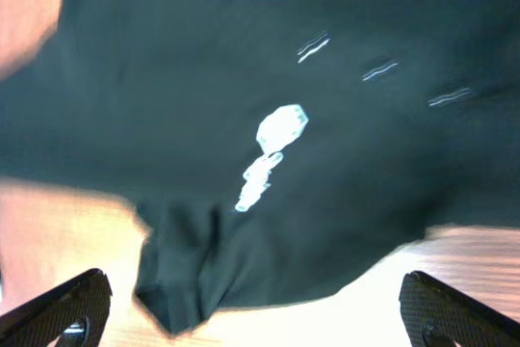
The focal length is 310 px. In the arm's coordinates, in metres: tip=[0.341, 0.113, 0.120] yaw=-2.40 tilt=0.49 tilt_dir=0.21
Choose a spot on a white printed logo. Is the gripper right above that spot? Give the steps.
White printed logo: at (281, 126)
Going straight down, the gripper lands at: (334, 193)
Gap right in the image ≈ -0.039 m
Gap up in the image ≈ 0.043 m
Image right, in the arm's axes = (cos(yaw), sin(yaw)) = (cos(-2.40), sin(-2.40)) = (-0.737, -0.675)
Image up, in the arm's axes = (-sin(yaw), cos(yaw)) = (0.675, -0.737)
Move = gap right × image right + gap up × image up = -0.039 × (-0.737, -0.675) + 0.043 × (0.675, -0.737) = (0.058, -0.005) m
Goal = tip + move = (0.341, 0.113) + (0.058, -0.005) = (0.399, 0.108) m
Length of the move = √(0.058² + (-0.005)²) = 0.058 m
Lined up (within 0.02 m)? 0.058 ≥ 0.02, so no
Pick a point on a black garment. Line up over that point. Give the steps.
Black garment: at (127, 116)
Going straight down, the gripper lands at: (334, 193)
Gap right in the image ≈ -0.188 m
Gap up in the image ≈ 0.049 m
Image right, in the arm's axes = (cos(yaw), sin(yaw)) = (cos(-2.40), sin(-2.40)) = (-0.737, -0.675)
Image up, in the arm's axes = (-sin(yaw), cos(yaw)) = (0.675, -0.737)
Move = gap right × image right + gap up × image up = -0.188 × (-0.737, -0.675) + 0.049 × (0.675, -0.737) = (0.172, 0.091) m
Goal = tip + move = (0.341, 0.113) + (0.172, 0.091) = (0.513, 0.204) m
Length of the move = √(0.172² + 0.091²) = 0.195 m
Already lined up (within 0.02 m)? 0.195 ≥ 0.02, so no
